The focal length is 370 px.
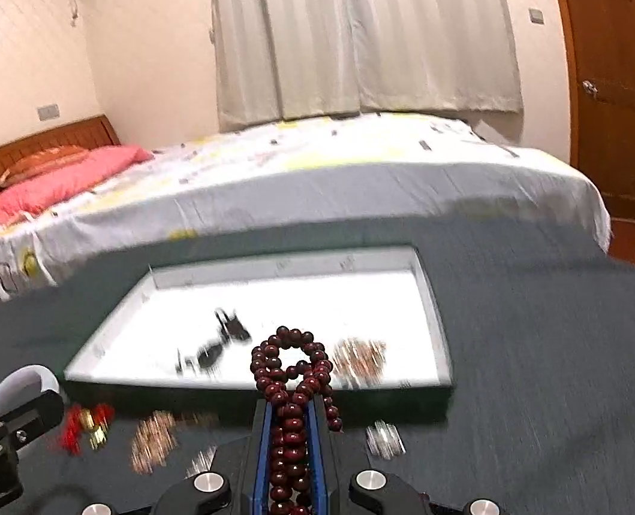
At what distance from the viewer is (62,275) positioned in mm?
800

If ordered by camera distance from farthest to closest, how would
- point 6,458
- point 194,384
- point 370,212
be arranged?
point 370,212, point 194,384, point 6,458

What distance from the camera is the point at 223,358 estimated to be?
0.305m

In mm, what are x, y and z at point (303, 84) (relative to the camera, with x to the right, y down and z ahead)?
(-58, -939, 1831)

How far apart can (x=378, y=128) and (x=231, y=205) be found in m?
0.772

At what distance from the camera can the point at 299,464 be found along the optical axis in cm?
9.2

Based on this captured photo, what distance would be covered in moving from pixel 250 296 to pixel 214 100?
197.2 centimetres

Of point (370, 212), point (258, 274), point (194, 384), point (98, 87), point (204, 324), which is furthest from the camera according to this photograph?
point (98, 87)

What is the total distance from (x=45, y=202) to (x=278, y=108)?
4.293 feet

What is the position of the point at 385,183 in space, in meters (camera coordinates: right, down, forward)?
(0.119, -0.131, 0.629)

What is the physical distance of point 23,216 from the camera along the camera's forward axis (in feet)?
3.249

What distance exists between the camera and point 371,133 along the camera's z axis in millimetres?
1101

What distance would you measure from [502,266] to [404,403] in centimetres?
25.2

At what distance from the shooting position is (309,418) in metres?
0.095

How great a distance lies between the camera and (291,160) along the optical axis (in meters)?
0.775

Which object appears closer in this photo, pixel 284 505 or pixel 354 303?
pixel 284 505

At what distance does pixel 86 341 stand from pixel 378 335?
331 mm

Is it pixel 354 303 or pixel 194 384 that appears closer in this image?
pixel 194 384

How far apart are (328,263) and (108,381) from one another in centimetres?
25.8

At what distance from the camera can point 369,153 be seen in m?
0.723

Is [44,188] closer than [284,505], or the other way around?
[284,505]

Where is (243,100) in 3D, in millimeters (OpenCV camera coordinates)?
(-394, -903, 1922)

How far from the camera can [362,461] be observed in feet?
0.258
